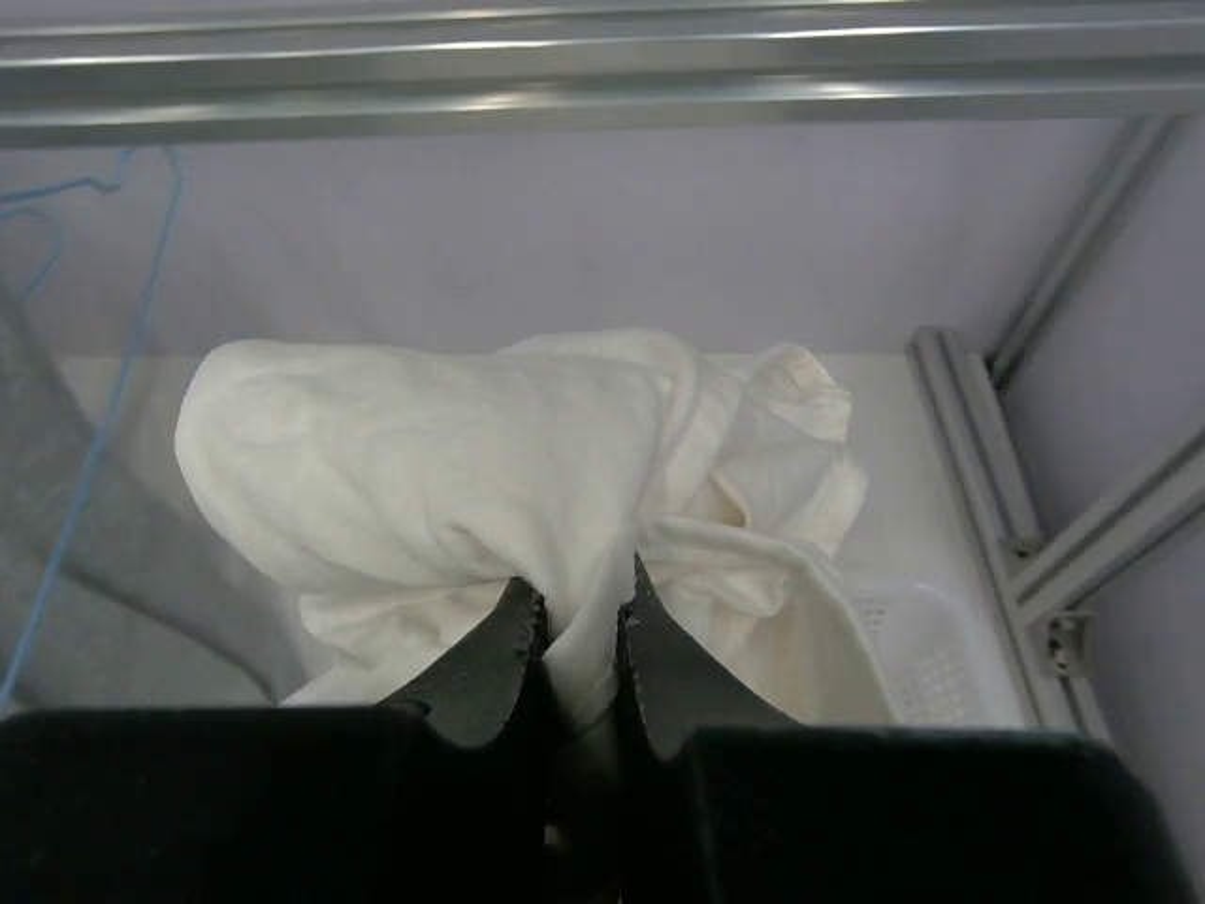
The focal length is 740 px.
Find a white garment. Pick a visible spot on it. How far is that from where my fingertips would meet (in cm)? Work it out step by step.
Where the fingertips would meet: at (583, 558), depth ≈ 14.9 cm
White garment: at (386, 481), depth ≈ 14.2 cm
Forward = object depth - fingertip depth = 14.2 - 14.9 = -0.7 cm
Right of the fingertips ≈ -3.8 cm
Down from the fingertips ≈ -1.6 cm
Total distance = √(forward² + right² + down²) = √((-0.7)² + (-3.8)² + (-1.6)²) = 4.2 cm
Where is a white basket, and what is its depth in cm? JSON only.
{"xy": [938, 654], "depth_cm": 55.1}
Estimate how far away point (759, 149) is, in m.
0.599
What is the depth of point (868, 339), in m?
0.786
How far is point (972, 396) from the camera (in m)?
0.727
